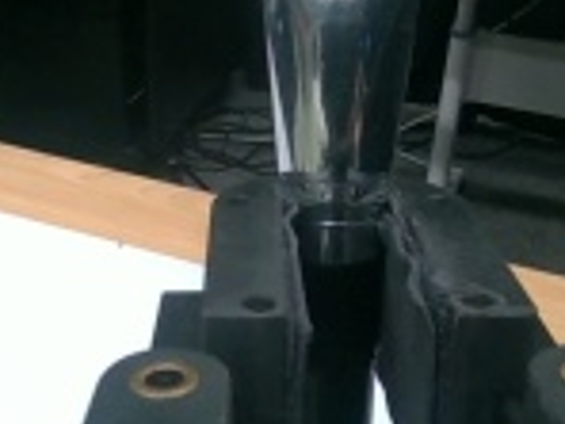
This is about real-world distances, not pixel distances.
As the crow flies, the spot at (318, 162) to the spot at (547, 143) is 2.20 m.
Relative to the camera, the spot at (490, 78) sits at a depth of 1.71 m.
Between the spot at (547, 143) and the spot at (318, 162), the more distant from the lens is the spot at (547, 143).
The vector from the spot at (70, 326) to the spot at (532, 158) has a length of 1.88 m.
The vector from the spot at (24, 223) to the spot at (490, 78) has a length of 1.42 m.
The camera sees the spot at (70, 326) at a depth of 0.37 m.
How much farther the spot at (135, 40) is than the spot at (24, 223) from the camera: 1.17 m.
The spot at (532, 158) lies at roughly 2.10 m from the camera.
